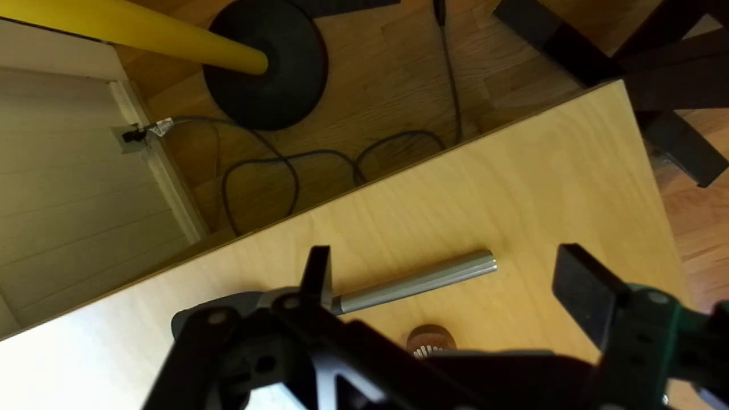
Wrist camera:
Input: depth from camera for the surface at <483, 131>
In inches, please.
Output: It's roughly 43.2 in from the lens.
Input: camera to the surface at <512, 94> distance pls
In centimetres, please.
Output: Roughly 107.1 cm.
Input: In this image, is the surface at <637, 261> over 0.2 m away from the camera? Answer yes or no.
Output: Yes
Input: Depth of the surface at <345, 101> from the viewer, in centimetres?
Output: 114.5 cm or so.
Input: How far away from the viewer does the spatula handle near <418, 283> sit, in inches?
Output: 16.0 in.
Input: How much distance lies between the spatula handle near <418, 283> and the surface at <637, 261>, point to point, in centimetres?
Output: About 20.7 cm apart.
